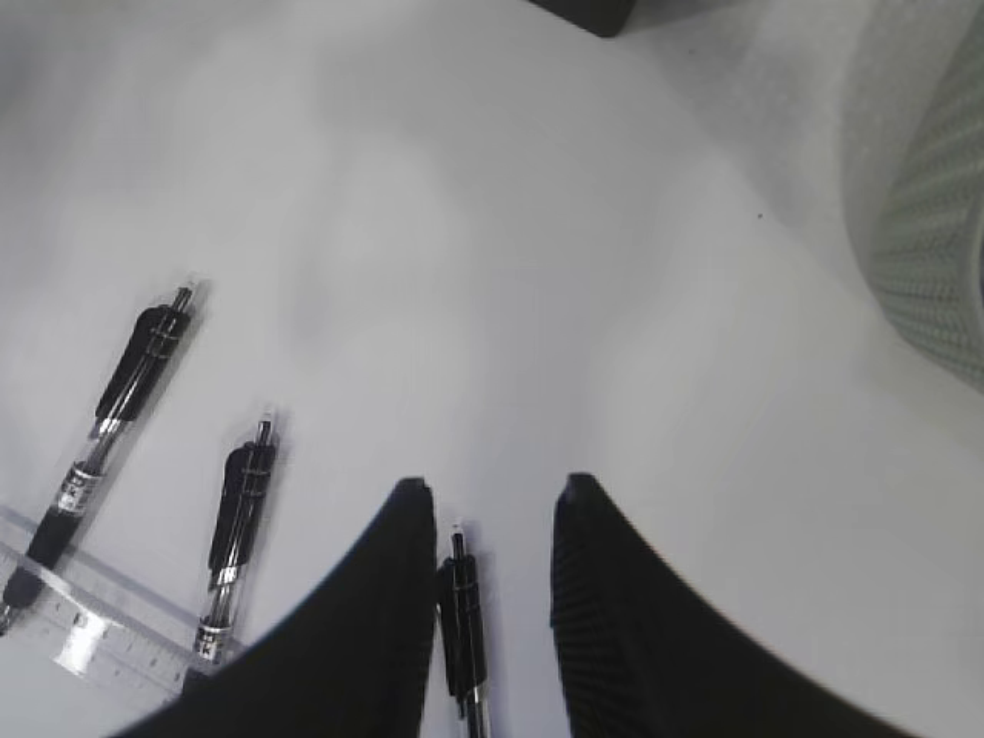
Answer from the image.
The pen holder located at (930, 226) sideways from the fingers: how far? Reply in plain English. About 11.1 centimetres to the right, I think.
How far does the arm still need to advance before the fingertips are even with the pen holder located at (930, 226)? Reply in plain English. Approx. 7.9 centimetres.
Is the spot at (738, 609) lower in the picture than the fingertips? Yes.
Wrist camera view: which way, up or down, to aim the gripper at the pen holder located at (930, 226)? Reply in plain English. Shift up, then it points at the pen holder located at (930, 226).
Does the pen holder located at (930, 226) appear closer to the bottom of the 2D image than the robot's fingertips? No.
